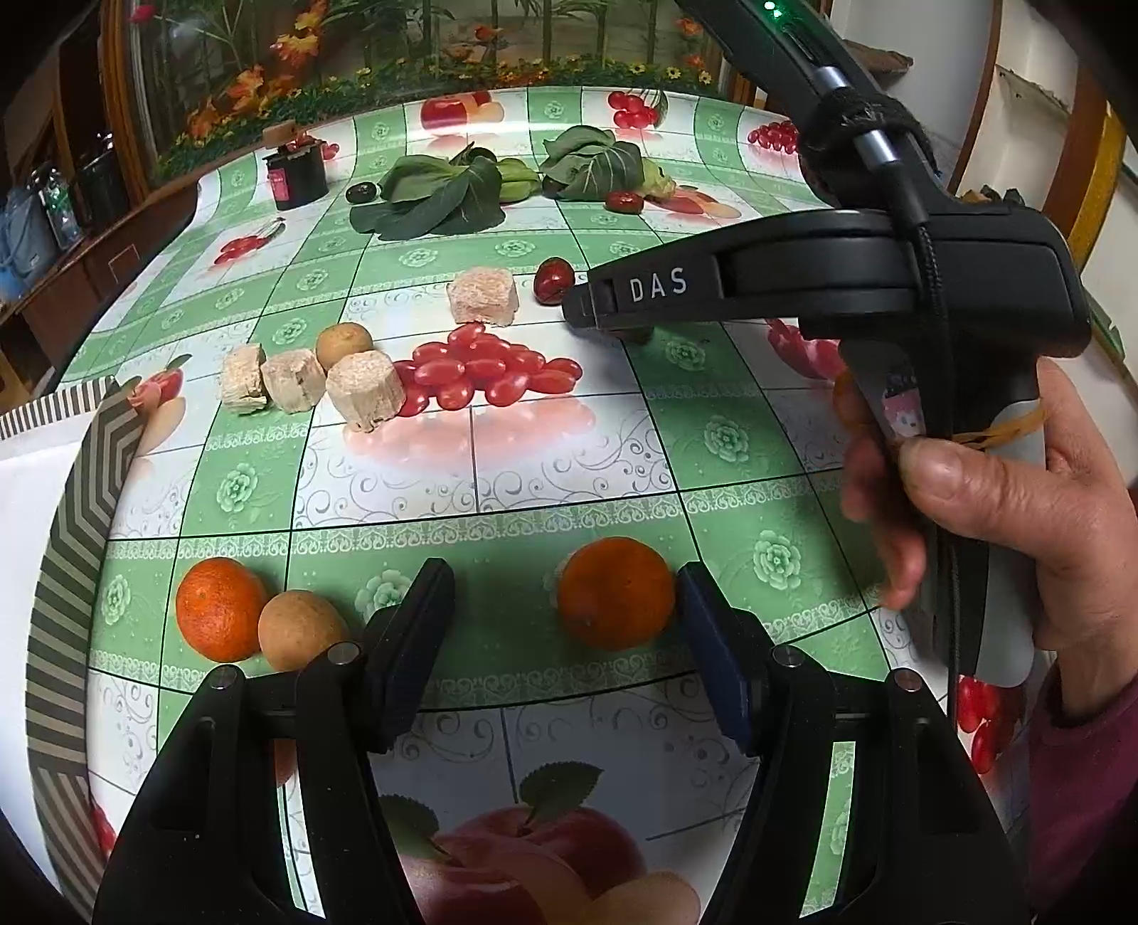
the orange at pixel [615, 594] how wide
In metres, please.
0.031 metres
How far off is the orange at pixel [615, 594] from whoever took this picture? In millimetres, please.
105 millimetres
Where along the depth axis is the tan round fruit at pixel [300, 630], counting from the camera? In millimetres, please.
91 millimetres
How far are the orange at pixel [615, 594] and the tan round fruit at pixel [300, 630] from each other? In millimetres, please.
82 millimetres
